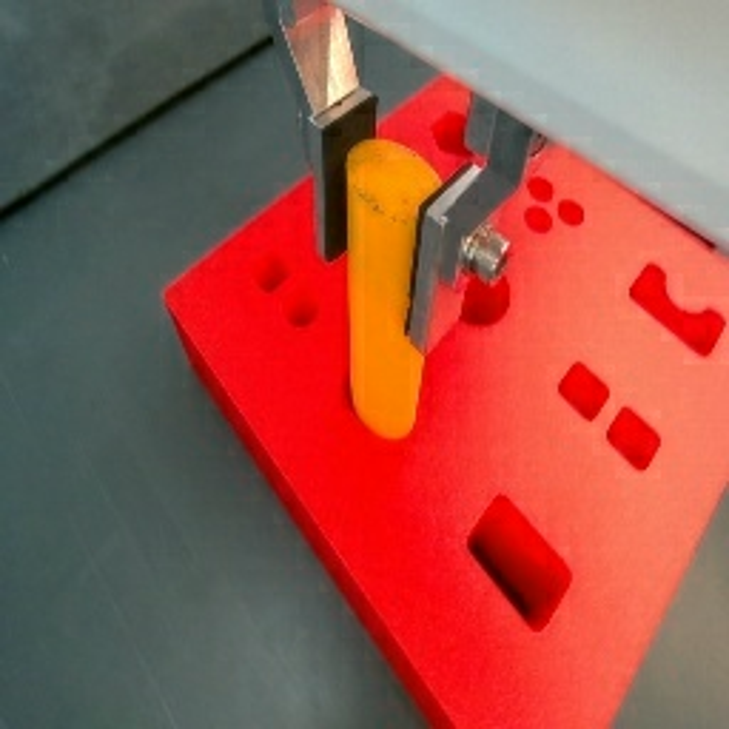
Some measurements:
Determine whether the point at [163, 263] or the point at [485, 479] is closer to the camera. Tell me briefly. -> It looks like the point at [485, 479] is nearer.
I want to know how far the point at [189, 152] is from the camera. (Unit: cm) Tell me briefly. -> That's 34.2 cm.
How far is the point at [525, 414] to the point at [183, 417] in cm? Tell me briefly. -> Estimated: 17.8 cm.
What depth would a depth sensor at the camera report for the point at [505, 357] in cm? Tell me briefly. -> Depth: 20.7 cm.
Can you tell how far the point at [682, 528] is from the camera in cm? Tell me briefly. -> Looks like 17.4 cm.
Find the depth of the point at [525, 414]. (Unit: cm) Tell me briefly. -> The point at [525, 414] sits about 19.4 cm away.
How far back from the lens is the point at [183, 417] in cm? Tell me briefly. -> The camera is 24.7 cm from the point at [183, 417].
